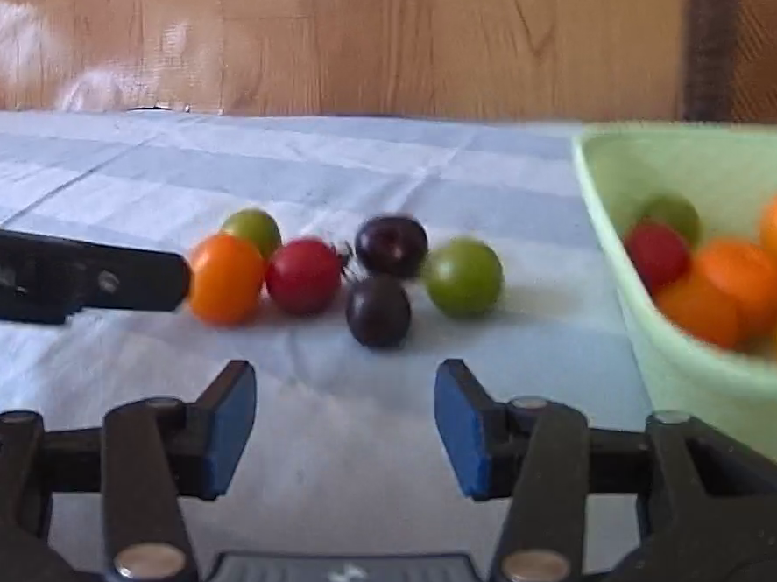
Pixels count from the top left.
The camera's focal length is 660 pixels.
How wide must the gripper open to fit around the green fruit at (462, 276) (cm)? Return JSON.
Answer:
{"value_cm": 2.8}
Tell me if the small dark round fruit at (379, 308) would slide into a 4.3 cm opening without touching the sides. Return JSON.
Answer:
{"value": true}
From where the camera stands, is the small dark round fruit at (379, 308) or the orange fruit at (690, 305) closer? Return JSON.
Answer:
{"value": "orange fruit"}
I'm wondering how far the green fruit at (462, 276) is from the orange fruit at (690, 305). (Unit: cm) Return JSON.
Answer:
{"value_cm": 8.0}
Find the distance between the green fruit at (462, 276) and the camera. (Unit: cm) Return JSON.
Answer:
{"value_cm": 22.6}
